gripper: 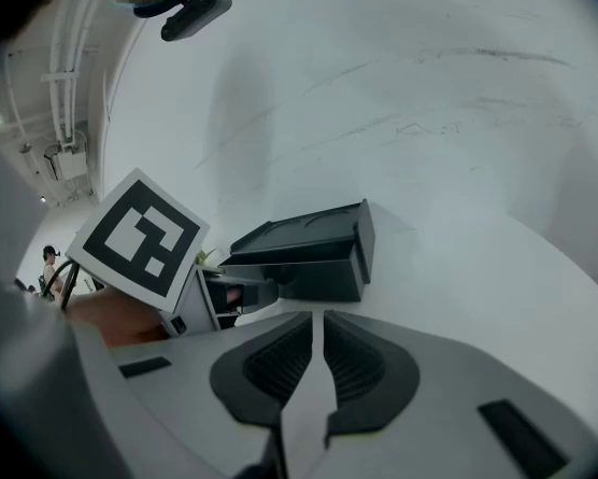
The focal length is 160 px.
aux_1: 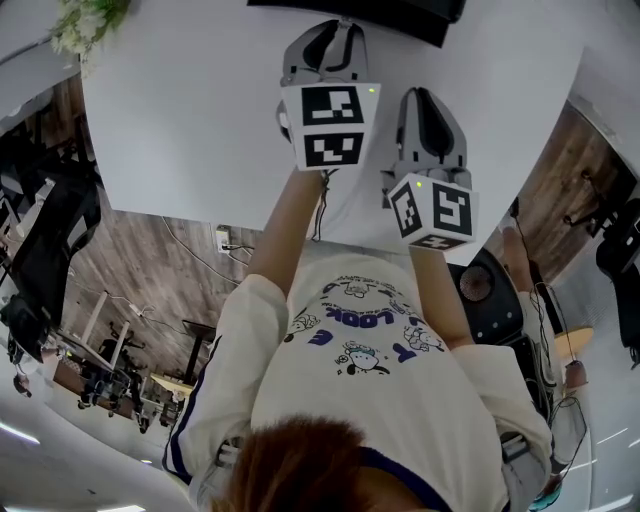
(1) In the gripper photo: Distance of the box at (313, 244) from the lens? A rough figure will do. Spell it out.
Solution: Two hundred twenty millimetres
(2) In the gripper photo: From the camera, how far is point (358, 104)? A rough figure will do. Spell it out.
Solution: Two hundred twenty-five millimetres
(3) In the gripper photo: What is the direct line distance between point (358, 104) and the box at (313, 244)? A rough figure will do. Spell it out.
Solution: Two hundred sixty millimetres
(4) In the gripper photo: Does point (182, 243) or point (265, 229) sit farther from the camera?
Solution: Point (265, 229)
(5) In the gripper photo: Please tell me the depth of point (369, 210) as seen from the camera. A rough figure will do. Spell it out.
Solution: Two hundred ninety-seven millimetres
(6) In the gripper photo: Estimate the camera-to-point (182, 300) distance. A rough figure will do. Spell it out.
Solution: Eighty-five millimetres
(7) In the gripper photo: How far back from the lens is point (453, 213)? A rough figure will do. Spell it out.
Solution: Two hundred twenty-eight millimetres
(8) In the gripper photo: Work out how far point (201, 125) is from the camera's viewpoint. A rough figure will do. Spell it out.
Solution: Three hundred eighty-four millimetres
